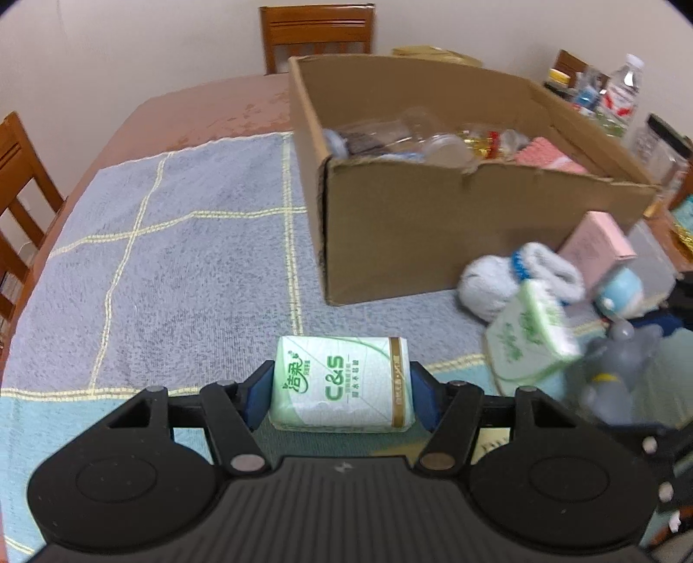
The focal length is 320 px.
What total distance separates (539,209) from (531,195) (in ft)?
0.050

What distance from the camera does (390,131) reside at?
27.9cm

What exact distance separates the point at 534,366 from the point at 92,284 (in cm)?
31.8

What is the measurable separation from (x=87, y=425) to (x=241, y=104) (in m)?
0.474

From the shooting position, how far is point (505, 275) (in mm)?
170

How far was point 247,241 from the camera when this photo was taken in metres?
0.242

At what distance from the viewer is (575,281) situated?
0.548 feet

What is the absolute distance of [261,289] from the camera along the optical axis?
21.6 centimetres

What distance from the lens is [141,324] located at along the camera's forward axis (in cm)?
19.2

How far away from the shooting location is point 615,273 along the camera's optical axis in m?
0.159

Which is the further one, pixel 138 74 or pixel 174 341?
pixel 138 74

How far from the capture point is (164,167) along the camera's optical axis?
311 millimetres

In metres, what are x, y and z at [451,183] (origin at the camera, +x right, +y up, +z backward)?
(0.050, 0.049, -0.136)

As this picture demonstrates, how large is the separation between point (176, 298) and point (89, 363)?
0.276 ft

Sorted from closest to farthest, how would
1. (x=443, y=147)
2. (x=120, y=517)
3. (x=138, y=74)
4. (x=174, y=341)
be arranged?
(x=120, y=517)
(x=174, y=341)
(x=443, y=147)
(x=138, y=74)

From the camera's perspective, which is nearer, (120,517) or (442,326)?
(120,517)

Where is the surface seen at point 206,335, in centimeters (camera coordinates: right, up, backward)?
(-8.7, -2.8, -19.2)

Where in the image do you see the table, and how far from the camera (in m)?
[208, 108], 0.427 m

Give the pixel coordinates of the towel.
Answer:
(182, 242)
